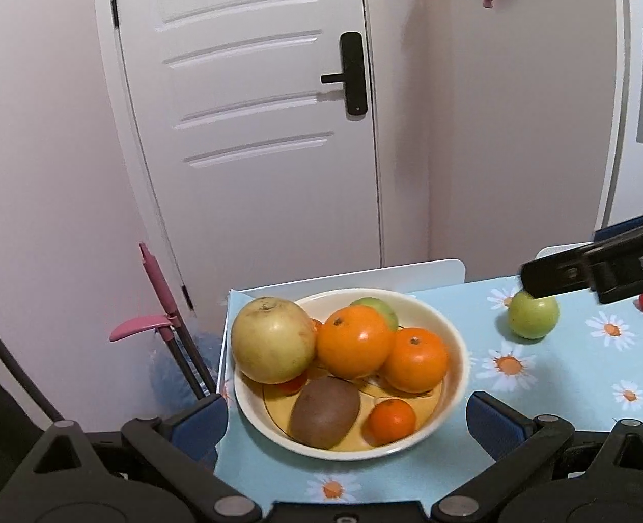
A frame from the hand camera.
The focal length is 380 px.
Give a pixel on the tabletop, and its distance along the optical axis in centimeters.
(580,391), 28 centimeters
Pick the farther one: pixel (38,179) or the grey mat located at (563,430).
Not visible
